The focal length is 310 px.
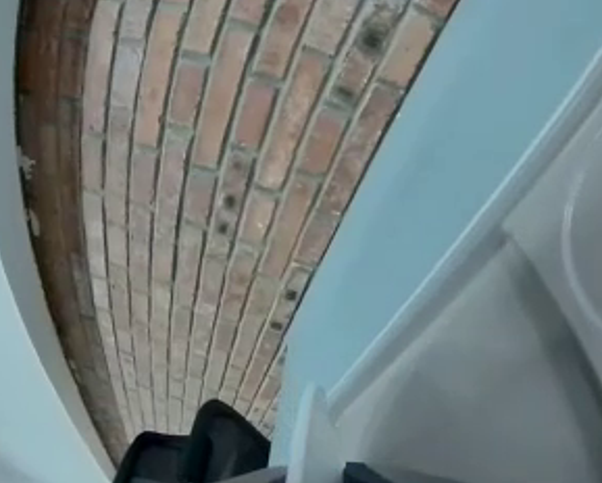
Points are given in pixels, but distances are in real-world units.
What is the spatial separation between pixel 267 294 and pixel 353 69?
0.490 m

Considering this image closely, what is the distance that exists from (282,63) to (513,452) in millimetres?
552

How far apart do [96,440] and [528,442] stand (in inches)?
75.79

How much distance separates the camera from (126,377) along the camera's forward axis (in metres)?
1.023

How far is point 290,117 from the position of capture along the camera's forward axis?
530 mm

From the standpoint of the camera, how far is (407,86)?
48.0cm

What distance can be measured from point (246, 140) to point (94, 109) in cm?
30.3

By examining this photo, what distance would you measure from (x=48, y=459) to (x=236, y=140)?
2.420 m

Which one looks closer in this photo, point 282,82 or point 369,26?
point 369,26

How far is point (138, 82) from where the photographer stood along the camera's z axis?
52.1cm

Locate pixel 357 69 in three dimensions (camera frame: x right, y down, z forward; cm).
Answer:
(8.2, -27.1, 47.9)

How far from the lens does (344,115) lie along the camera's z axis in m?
0.517

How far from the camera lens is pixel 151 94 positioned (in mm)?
531

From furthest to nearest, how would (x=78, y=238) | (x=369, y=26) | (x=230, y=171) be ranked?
(x=78, y=238)
(x=230, y=171)
(x=369, y=26)

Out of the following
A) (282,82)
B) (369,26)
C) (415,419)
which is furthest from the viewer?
(282,82)

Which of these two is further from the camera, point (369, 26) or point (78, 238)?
point (78, 238)

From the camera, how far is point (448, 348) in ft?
0.425

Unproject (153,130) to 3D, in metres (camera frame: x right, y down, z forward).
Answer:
(-0.268, -0.211, 0.564)

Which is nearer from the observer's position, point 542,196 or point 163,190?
point 542,196

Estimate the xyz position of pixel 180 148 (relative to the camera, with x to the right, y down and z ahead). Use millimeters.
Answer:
(-220, -175, 577)

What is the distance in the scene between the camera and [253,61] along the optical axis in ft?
1.612

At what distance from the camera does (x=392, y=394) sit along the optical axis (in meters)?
0.157

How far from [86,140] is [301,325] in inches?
22.60
